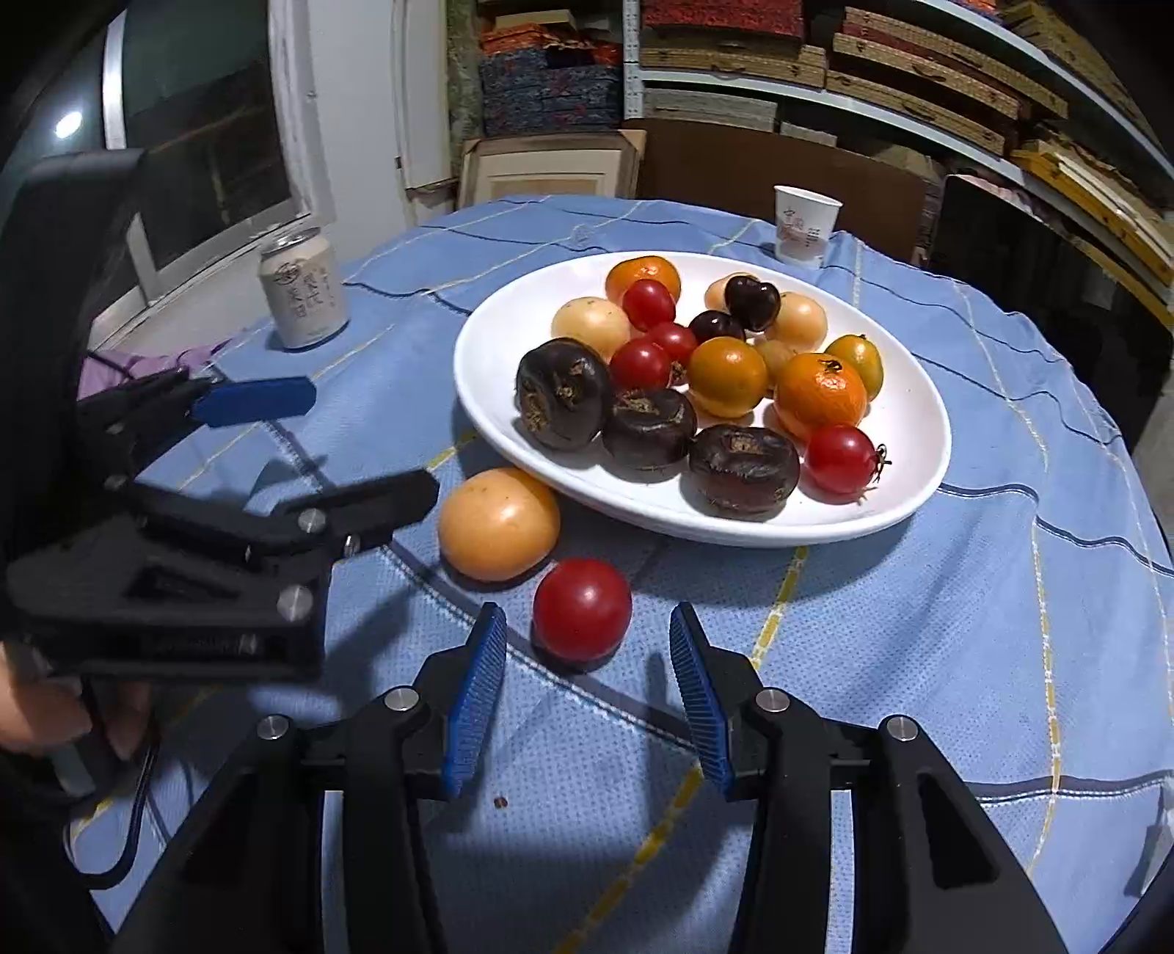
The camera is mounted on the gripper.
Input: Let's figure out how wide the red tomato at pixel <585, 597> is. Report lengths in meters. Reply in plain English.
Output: Somewhere near 0.029 m.
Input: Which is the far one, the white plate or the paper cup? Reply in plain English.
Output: That would be the paper cup.
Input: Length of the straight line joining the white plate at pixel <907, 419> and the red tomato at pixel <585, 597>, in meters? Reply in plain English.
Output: ~0.195 m
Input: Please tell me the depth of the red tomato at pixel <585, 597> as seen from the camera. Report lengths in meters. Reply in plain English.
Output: I'd say 0.130 m.
